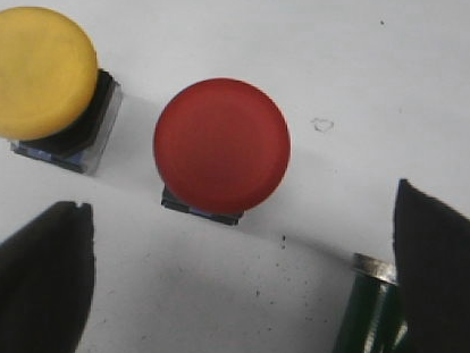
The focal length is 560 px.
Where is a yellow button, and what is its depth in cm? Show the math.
Pixel: (26, 66)
Edges: (25, 7), (25, 139)
Apparent span = 139 - 7 = 132 px
Actual span ≈ 3.8 cm
Distance from the camera = focal length * actual span / apparent span = 560 * 3.8 / 132 = 16.1 cm
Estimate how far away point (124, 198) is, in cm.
22.1
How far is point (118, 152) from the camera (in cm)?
22.5
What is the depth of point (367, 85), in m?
0.242
